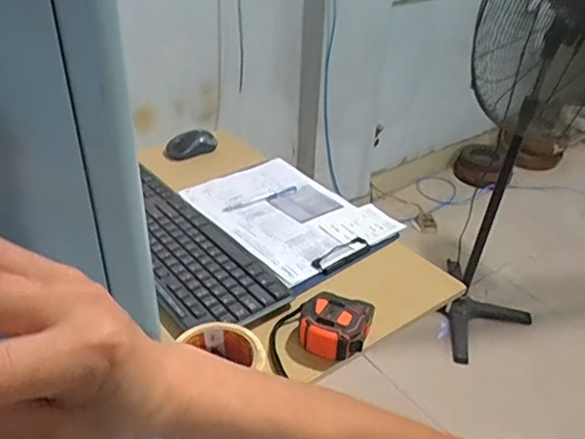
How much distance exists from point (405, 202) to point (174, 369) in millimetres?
2663

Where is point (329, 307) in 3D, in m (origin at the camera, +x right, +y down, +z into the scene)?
(0.041, 0.100, 0.622)

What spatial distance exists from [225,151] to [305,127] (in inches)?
48.23

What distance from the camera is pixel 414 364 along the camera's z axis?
1946 mm

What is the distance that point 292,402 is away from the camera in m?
0.345

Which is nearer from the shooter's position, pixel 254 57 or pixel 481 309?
pixel 254 57

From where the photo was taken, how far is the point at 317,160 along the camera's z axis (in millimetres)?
2289

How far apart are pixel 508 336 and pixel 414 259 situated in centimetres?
149.1

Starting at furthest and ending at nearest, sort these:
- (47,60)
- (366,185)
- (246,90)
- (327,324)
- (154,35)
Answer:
(366,185)
(246,90)
(154,35)
(327,324)
(47,60)

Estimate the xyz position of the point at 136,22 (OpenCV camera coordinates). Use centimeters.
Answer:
(-50.5, -63.5, 178.5)

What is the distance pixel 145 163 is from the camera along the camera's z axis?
98.2cm

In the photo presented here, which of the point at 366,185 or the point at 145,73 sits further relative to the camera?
the point at 366,185

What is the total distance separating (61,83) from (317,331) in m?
0.368

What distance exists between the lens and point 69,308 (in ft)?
0.767

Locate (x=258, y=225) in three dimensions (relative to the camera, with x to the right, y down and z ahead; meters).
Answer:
(-0.049, 0.009, 0.808)

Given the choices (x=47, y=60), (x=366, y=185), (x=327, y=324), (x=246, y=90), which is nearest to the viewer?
(x=47, y=60)

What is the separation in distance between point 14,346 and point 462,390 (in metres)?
1.974

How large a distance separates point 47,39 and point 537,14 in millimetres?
1368

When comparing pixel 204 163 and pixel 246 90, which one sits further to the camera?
pixel 246 90

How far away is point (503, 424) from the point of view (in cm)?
193.8

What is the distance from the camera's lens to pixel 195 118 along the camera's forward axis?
6.437ft

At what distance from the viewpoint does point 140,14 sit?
1.765 meters

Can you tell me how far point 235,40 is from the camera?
5.968 feet
